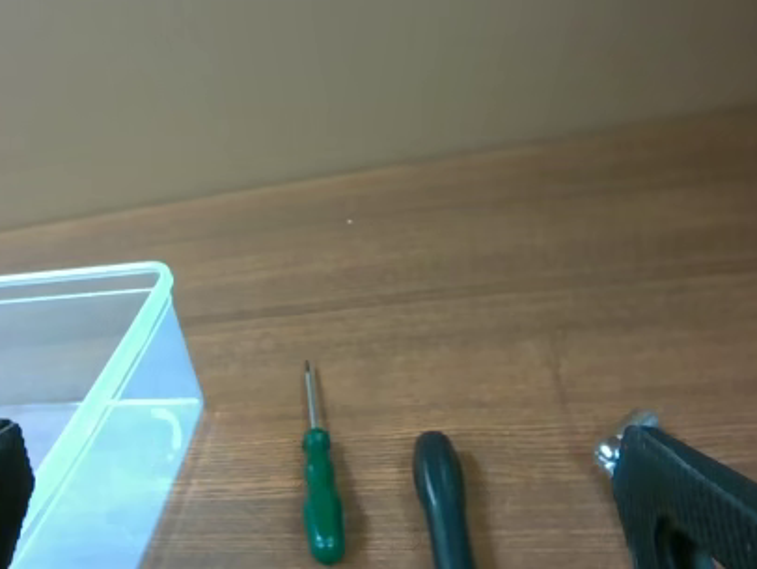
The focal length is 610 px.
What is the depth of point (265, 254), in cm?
52.6
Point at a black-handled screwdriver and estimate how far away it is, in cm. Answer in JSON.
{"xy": [439, 495], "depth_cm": 27.3}
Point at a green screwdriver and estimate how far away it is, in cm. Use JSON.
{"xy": [321, 485], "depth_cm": 29.1}
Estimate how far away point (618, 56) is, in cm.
56.4
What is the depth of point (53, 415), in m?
0.40
